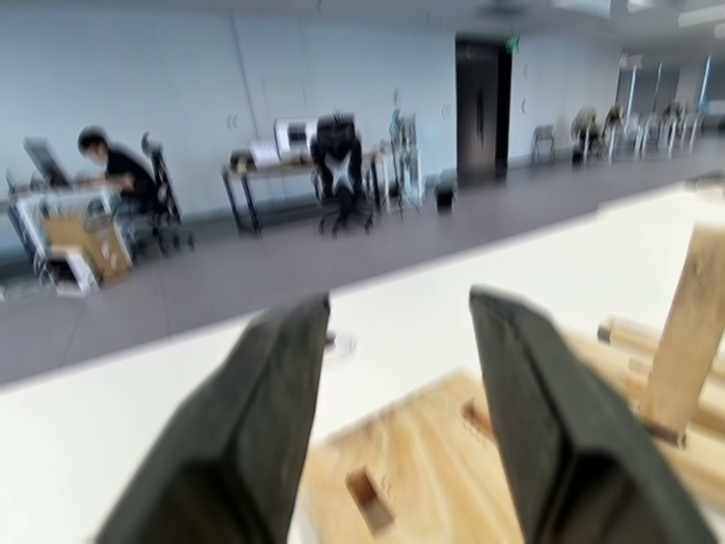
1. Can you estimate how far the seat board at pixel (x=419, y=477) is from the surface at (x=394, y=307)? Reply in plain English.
Measured in 3D, the distance from the surface at (x=394, y=307) to the seat board at pixel (x=419, y=477) is 0.282m.
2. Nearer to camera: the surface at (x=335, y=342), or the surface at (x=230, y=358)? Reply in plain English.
Looking at the surface at (x=335, y=342) and the surface at (x=230, y=358), what sits nearer the lens is the surface at (x=230, y=358).
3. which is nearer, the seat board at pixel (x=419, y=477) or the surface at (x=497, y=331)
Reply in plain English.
Comparing the seat board at pixel (x=419, y=477) with the surface at (x=497, y=331), the nearer to the camera is the surface at (x=497, y=331).
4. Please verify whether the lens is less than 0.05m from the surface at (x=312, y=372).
no
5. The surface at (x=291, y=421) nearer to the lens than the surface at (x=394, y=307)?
yes
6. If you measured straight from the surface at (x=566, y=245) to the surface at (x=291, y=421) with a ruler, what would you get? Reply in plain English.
A string stretched from the surface at (x=566, y=245) to the surface at (x=291, y=421) would measure 0.672m.
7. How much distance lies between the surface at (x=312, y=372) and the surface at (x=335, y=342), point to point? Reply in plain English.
The Euclidean distance from the surface at (x=312, y=372) to the surface at (x=335, y=342) measures 0.306m.
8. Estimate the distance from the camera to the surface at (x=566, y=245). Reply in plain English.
From the viewpoint of this photo, the surface at (x=566, y=245) is 0.630m away.
